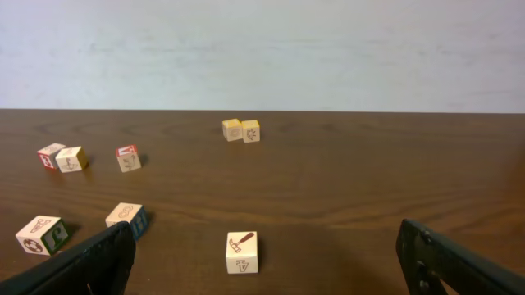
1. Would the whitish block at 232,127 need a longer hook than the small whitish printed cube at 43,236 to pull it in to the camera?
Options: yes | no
yes
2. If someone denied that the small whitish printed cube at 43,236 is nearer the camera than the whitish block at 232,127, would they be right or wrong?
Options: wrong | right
wrong
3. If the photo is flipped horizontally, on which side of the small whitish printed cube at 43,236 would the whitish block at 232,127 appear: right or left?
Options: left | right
left
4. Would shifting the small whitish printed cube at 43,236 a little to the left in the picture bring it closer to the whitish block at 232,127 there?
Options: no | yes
no
